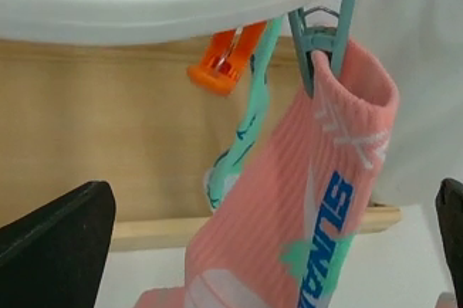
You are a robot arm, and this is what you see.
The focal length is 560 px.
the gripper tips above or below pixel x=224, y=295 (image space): above
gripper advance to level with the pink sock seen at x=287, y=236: 3.6 cm
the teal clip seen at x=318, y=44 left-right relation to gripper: right
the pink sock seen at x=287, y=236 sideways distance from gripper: 0.8 cm right
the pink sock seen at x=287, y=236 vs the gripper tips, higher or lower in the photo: lower
